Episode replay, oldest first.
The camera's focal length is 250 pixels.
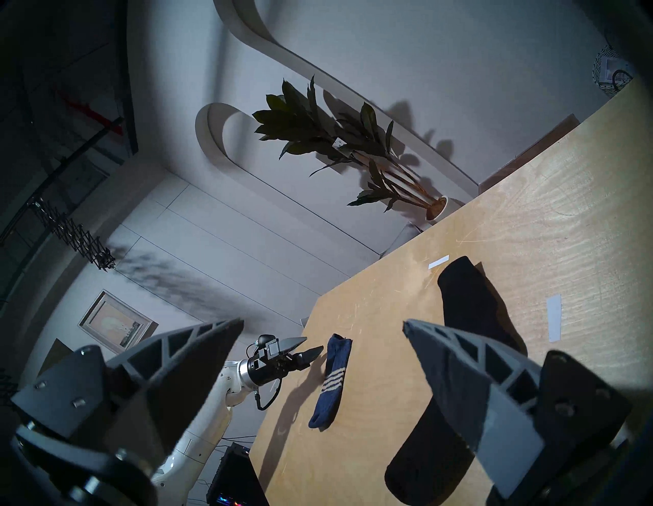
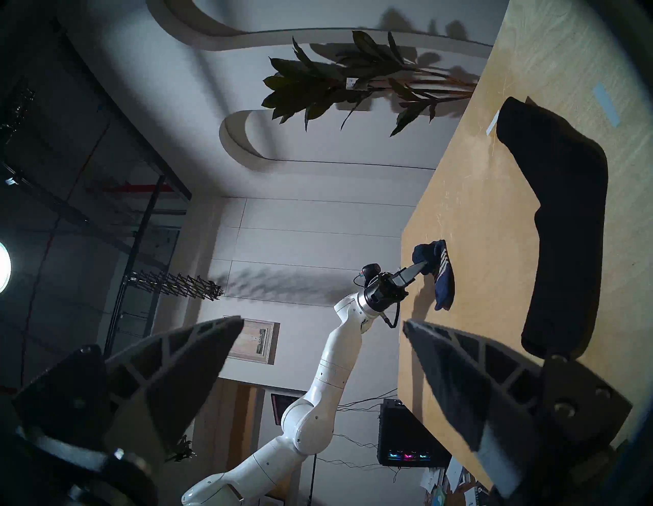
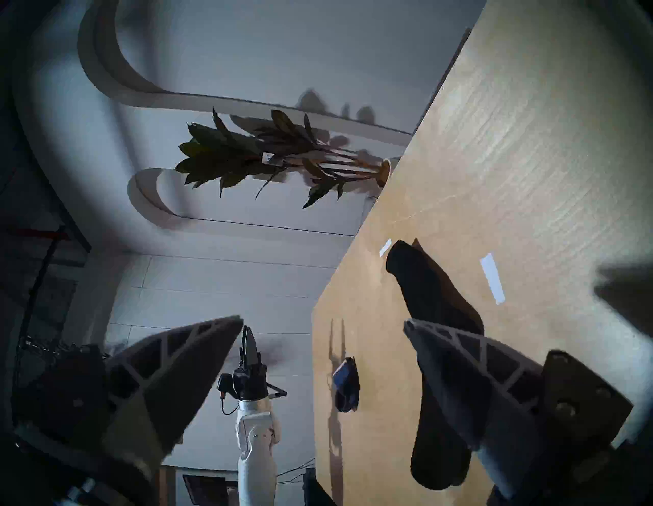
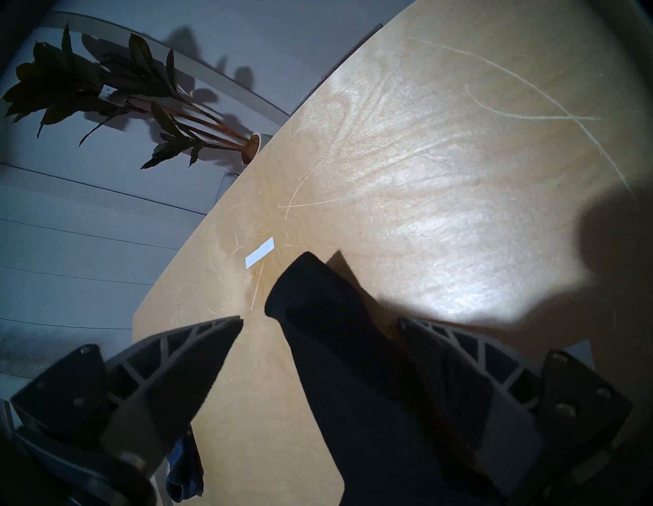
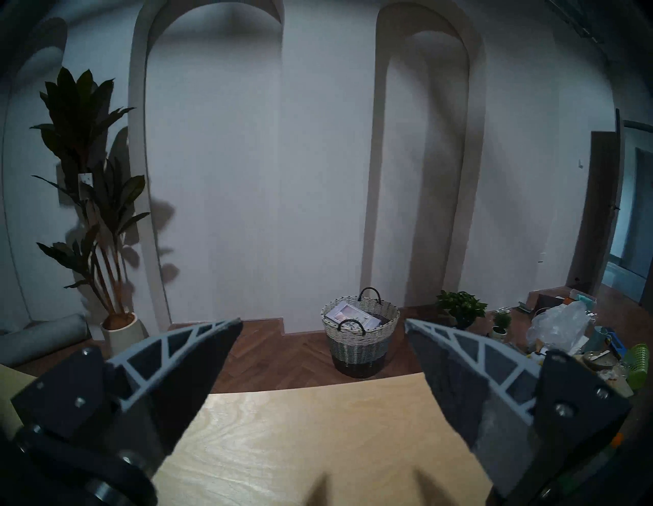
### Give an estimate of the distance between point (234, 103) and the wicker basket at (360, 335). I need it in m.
1.43

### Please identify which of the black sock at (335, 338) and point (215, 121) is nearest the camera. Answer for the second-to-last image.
black sock at (335, 338)

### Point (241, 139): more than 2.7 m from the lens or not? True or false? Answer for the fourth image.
False

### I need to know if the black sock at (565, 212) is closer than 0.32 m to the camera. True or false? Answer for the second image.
True

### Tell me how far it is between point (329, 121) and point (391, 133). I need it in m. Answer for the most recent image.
0.50

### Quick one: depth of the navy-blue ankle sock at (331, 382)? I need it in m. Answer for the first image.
0.50

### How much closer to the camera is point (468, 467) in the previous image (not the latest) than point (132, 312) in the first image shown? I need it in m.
1.90

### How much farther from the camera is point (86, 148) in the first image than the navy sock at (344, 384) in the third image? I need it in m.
1.27

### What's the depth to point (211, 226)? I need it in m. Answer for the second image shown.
2.90

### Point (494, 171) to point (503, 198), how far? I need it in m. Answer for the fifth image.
0.22

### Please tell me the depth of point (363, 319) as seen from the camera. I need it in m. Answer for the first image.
0.54

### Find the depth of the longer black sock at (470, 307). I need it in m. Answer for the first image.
0.27

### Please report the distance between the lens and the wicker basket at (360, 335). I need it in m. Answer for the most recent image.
1.13

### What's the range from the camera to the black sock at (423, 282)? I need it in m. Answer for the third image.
0.28

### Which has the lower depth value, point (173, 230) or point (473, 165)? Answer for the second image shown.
point (473, 165)

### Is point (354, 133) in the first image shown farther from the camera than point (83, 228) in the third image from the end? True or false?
False

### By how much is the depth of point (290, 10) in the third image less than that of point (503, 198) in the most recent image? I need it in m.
0.53

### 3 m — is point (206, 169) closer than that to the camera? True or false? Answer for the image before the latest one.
True

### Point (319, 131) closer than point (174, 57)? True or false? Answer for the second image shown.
False

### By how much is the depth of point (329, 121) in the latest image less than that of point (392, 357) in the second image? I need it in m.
1.01

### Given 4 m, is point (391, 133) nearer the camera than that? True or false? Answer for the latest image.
True

